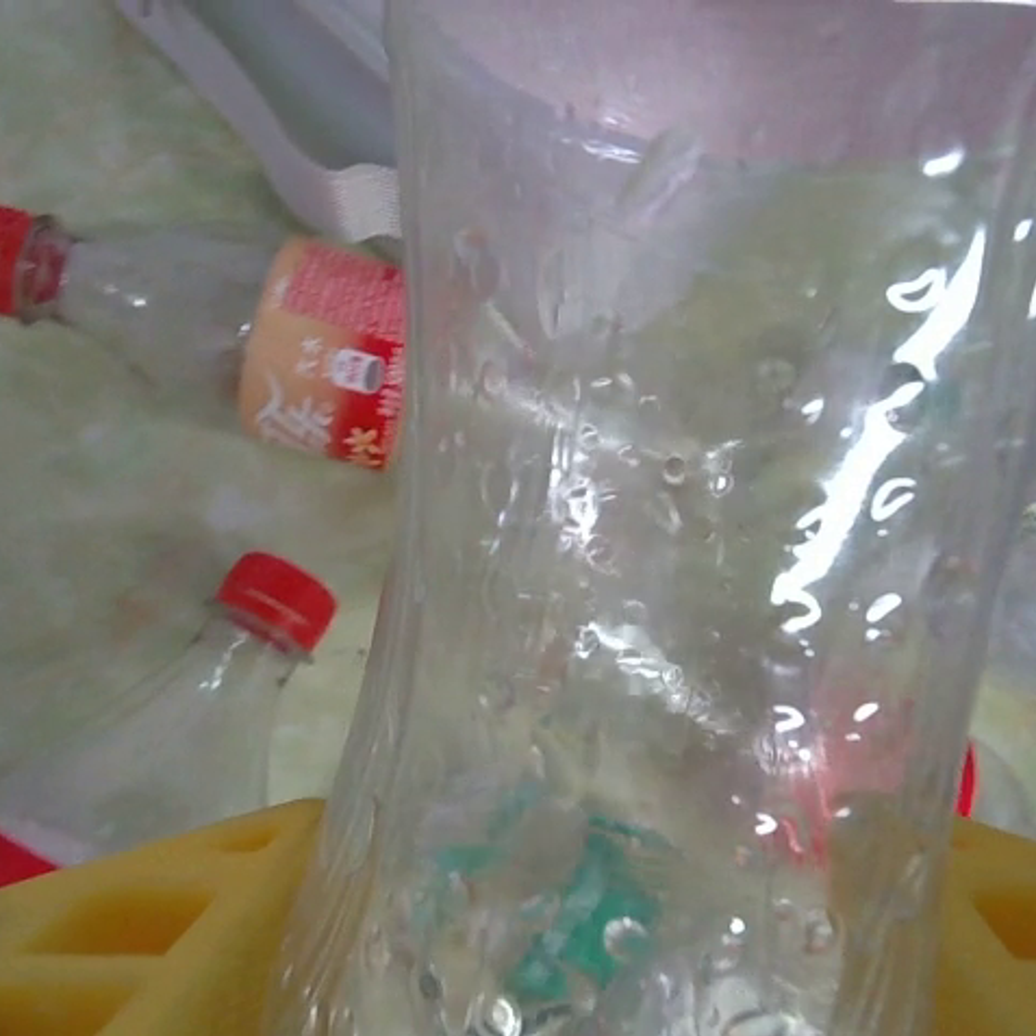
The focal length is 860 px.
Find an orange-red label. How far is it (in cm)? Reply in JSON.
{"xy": [322, 381], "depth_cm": 23.3}
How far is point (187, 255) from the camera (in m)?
0.240
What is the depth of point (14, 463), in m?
0.251
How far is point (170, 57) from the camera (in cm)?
29.8
